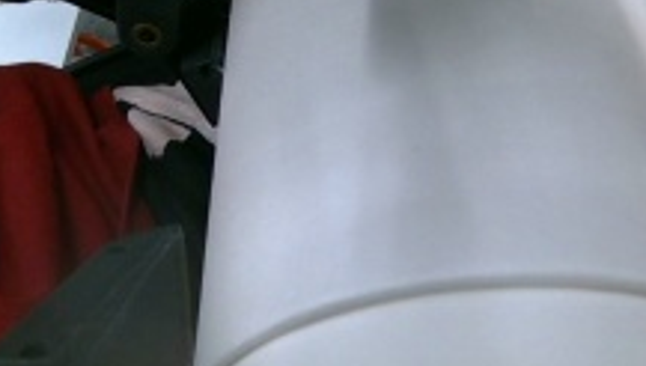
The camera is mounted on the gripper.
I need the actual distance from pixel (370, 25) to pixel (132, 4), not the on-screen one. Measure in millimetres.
53
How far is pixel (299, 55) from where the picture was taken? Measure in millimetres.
80
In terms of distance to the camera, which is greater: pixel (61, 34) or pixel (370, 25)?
pixel (61, 34)
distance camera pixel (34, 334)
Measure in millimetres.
70
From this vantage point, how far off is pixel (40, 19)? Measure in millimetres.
1086
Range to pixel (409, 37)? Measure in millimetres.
63
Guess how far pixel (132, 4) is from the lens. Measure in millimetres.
108
